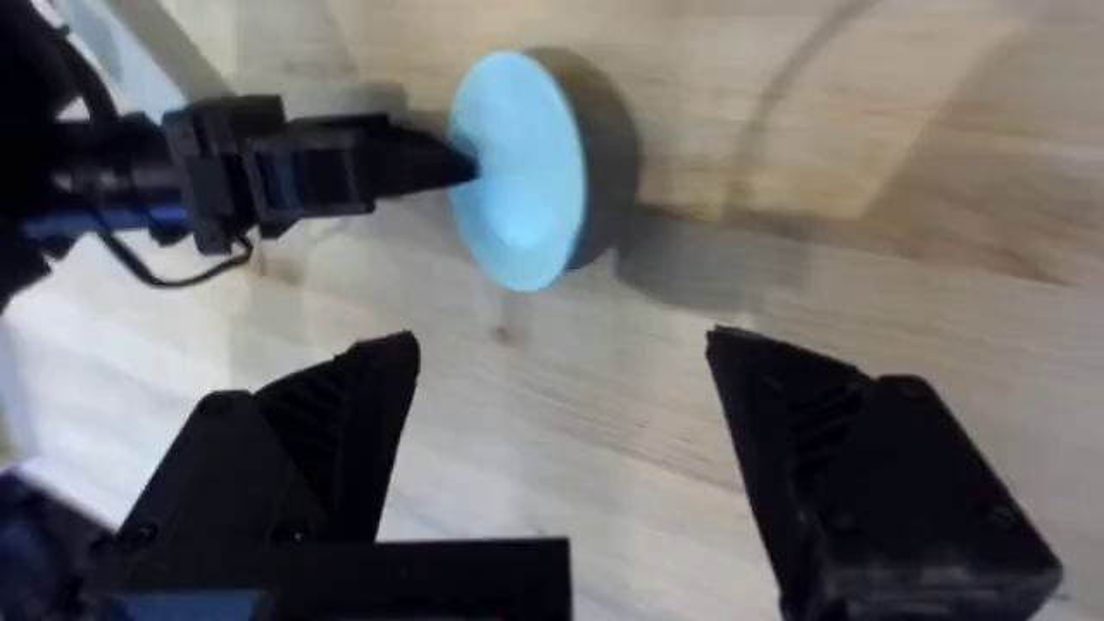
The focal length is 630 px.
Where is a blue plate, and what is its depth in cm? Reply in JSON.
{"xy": [520, 207], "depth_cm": 31.1}
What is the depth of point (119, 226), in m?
0.31
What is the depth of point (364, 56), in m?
0.36
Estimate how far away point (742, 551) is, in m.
0.33
